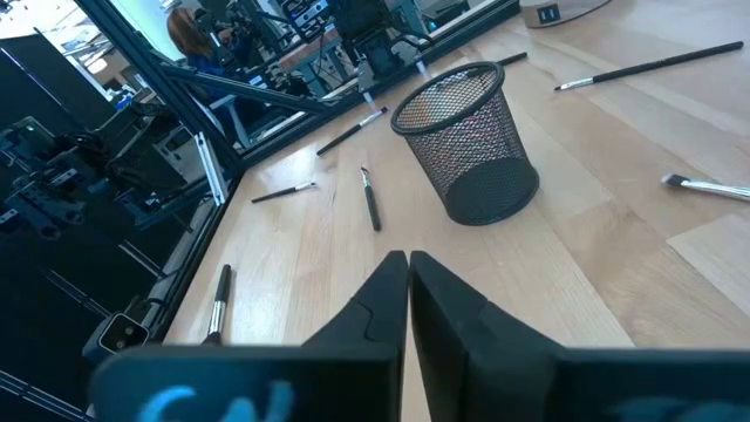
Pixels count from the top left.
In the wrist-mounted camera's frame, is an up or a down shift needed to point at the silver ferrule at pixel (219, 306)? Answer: Down.
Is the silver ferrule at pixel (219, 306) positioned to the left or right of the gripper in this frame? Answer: Left.
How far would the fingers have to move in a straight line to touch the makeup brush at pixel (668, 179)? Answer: 23.1 cm.
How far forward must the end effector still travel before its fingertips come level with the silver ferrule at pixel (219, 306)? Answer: 25.9 cm.
